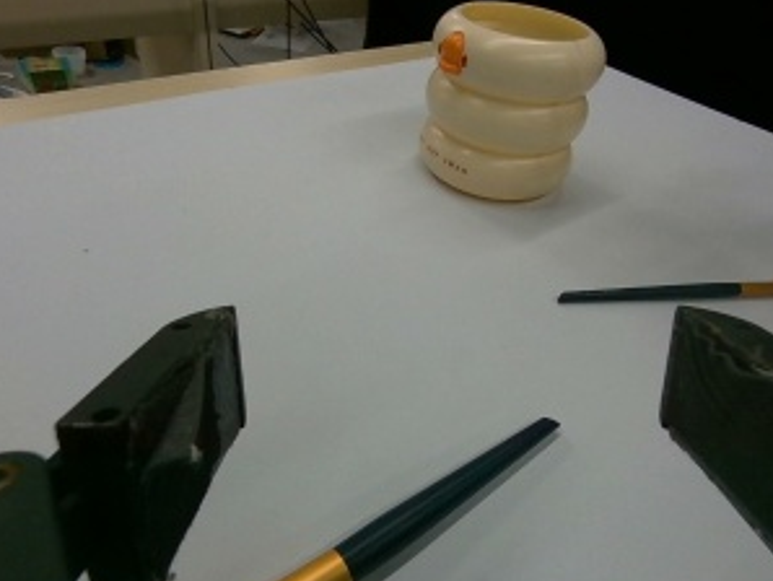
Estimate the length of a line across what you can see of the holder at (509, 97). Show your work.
Real size ≈ 9.9 cm
Edges: (426, 91), (588, 112)
Size in pixels = √((588 − 426)² + (112 − 91)²) = 163 px
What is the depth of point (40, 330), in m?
0.23
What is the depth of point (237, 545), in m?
0.18
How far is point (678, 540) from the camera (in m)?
0.20
